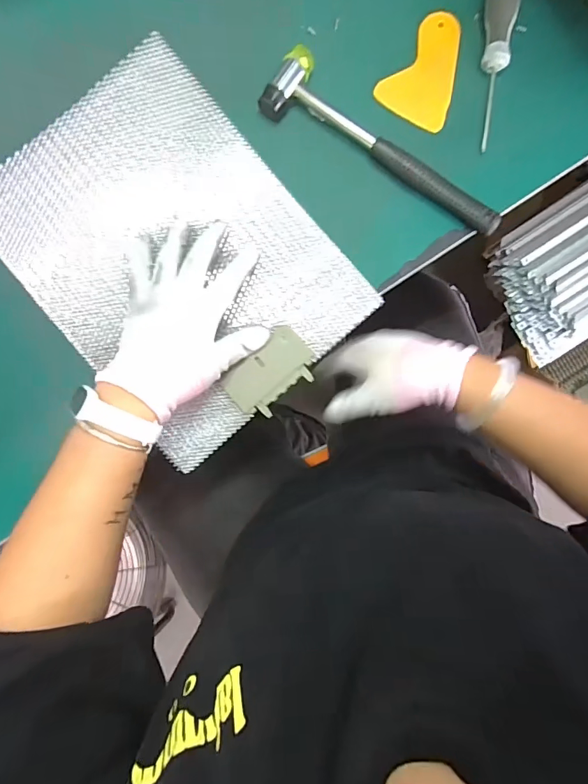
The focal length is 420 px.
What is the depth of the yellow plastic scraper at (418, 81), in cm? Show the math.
Opposite edges: (457, 18), (390, 112)
True span ~ 10.9 cm
Span in the image = sqrt((457 - 390)**2 + (112 - 18)**2) = 115 px
Distance = focal length * true span / span in the image = 420 * 10.9 / 115 = 39.8 cm
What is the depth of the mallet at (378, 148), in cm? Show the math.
Opposite edges: (276, 72), (488, 235)
True span ~ 24.7 cm
Span in the image = sqrt((488 - 276)**2 + (235 - 72)**2) = 267 px
Distance = focal length * true span / span in the image = 420 * 24.7 / 267 = 38.9 cm
